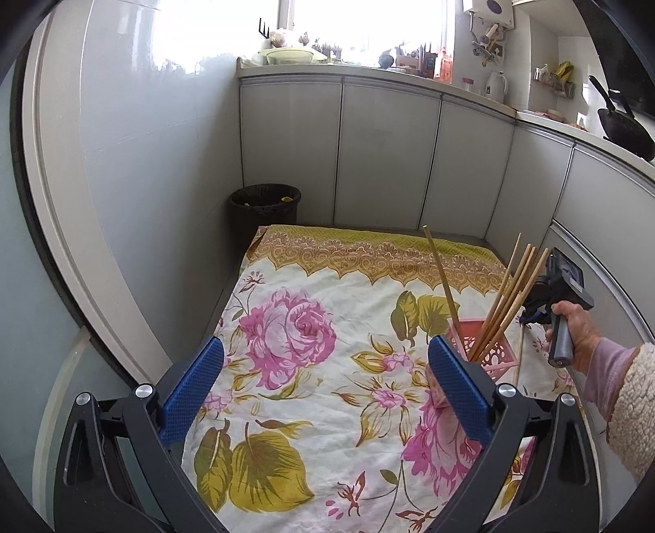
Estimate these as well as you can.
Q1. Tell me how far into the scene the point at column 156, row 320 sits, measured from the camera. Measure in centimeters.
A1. approximately 45.9 cm

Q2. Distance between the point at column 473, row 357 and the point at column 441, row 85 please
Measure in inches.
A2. approximately 38.8 in

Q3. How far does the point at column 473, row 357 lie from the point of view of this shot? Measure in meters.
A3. approximately 0.259 m

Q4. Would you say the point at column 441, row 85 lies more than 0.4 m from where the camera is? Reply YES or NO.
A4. YES

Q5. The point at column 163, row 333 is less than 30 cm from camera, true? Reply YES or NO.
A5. NO

